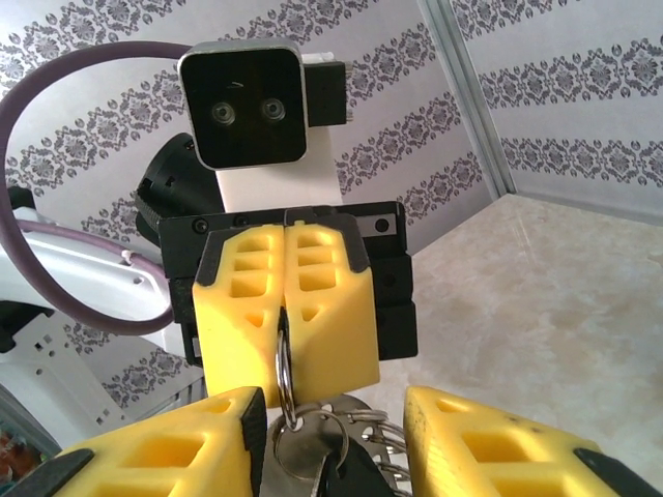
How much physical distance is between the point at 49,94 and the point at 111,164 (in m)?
0.130

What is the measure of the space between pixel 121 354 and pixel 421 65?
2.585 ft

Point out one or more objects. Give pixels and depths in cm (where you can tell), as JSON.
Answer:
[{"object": "key", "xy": [347, 476], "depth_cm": 10.1}, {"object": "keyring", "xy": [295, 435]}]

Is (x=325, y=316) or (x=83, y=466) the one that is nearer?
(x=83, y=466)

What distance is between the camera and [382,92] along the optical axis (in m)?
0.766

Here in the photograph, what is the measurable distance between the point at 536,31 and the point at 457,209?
1.207 ft

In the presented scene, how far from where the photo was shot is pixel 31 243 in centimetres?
29.5

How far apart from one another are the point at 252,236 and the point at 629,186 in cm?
67.2

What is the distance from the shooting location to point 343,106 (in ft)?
0.514

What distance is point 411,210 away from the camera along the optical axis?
0.851m

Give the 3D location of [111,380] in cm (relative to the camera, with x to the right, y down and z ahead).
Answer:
(-42.1, 24.4, 77.1)

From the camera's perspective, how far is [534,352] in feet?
1.576

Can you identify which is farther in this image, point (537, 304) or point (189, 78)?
point (537, 304)

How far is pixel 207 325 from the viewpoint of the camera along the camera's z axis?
10.7cm

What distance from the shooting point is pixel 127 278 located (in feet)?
0.939

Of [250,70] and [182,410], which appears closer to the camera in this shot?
[182,410]

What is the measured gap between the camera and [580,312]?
49.5cm

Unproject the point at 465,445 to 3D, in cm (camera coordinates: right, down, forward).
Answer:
(2.2, 3.1, 6.6)
